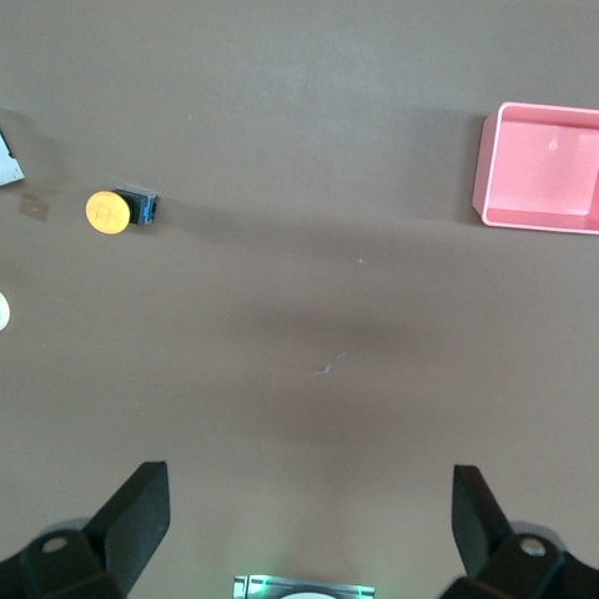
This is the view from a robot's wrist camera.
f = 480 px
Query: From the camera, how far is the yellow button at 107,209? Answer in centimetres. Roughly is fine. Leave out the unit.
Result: 44
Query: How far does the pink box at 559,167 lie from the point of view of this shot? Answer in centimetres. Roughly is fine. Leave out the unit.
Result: 51
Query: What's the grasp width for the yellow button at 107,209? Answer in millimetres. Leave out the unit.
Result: 40
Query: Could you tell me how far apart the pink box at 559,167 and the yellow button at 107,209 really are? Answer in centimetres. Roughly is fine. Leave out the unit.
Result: 45
